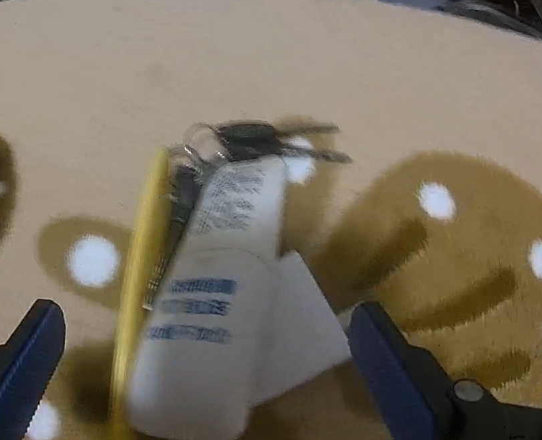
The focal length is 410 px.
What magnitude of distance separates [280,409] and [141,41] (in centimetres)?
26.3

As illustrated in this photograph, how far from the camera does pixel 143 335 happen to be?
13.1cm

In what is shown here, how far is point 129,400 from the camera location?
121mm

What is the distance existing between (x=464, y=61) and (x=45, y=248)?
0.307 metres

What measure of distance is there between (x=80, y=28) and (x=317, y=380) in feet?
1.038

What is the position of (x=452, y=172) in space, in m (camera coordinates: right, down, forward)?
(0.103, -0.025, 0.216)

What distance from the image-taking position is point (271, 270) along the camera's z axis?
0.516 ft

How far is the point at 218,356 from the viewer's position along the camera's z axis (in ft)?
0.400

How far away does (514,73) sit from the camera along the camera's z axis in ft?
0.879

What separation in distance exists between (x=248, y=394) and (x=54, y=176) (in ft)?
0.560

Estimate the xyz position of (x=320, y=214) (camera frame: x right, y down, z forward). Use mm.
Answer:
(25, -3, 206)

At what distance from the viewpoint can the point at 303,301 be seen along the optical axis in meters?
0.162

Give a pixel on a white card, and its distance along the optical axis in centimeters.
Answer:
(302, 325), 15.7 centimeters

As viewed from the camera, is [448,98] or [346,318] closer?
[346,318]

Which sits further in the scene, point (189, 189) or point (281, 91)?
point (281, 91)

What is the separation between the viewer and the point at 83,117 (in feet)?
0.780

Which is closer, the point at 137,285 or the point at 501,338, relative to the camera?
the point at 137,285

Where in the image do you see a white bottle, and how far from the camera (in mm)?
[209,299], 136 mm

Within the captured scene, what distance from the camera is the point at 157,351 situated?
125 millimetres
